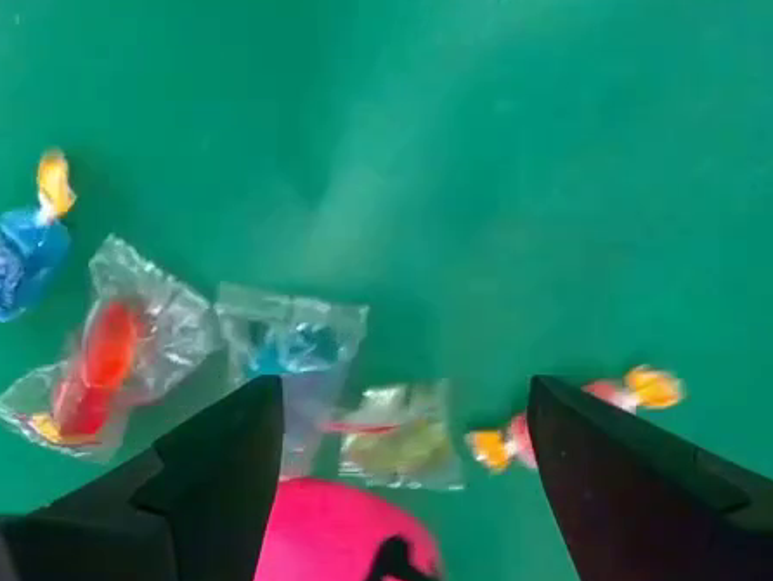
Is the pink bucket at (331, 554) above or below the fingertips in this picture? below
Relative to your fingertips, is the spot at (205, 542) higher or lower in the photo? lower
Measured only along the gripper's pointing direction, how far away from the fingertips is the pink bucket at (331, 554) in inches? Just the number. 1.3
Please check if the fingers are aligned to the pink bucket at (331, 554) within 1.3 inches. no
